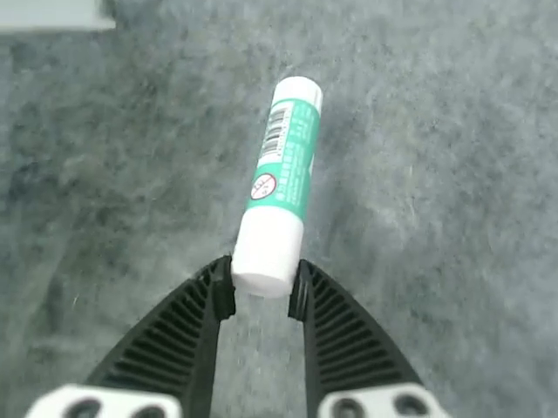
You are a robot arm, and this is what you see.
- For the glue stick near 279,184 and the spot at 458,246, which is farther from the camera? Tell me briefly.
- The spot at 458,246 is the farther one.
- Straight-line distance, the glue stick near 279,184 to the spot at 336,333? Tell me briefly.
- Close to 6.3 cm.
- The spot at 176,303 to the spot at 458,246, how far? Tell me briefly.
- 15.3 cm or so.
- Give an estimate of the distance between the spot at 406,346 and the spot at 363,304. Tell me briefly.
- Approximately 2.9 cm.
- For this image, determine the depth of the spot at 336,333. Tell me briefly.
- The spot at 336,333 sits about 10.0 cm away.
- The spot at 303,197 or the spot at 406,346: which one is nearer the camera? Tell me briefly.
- I'd say the spot at 303,197.
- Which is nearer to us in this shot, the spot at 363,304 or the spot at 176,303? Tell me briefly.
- The spot at 176,303 is nearer.
